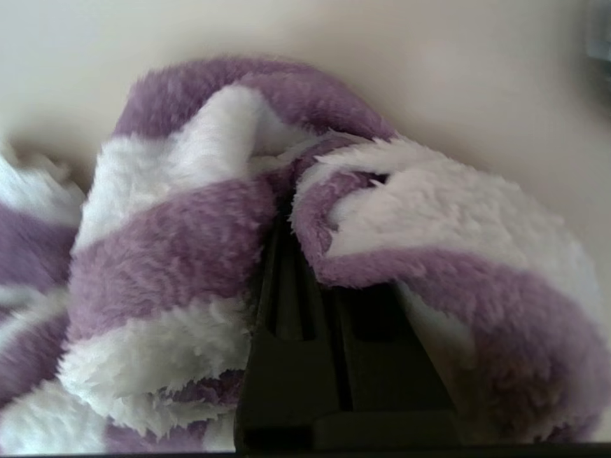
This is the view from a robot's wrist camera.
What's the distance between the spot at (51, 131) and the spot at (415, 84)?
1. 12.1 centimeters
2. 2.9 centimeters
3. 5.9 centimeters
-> 1.
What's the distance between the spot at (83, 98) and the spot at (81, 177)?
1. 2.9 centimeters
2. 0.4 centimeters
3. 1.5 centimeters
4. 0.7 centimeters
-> 1.
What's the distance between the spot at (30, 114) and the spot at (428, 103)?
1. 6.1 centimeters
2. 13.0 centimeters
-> 2.
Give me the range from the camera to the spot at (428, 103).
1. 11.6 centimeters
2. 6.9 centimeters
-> 1.
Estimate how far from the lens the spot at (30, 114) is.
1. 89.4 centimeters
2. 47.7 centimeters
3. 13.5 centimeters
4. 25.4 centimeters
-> 3.
